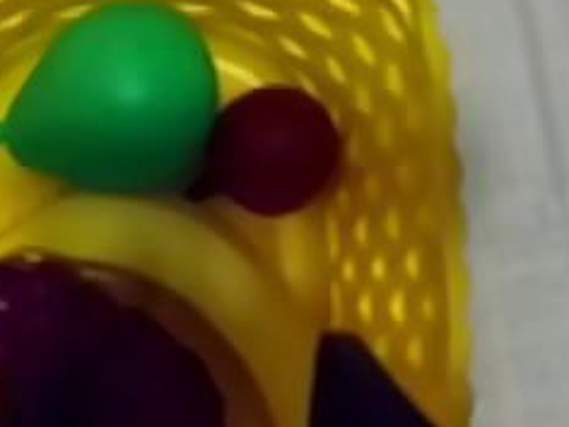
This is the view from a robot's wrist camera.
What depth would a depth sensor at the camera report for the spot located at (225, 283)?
~0.316 metres.
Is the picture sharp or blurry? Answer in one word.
Blurry
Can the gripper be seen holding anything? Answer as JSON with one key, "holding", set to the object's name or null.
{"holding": null}
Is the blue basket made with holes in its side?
The basket with holes in its side is yellow, not blue.
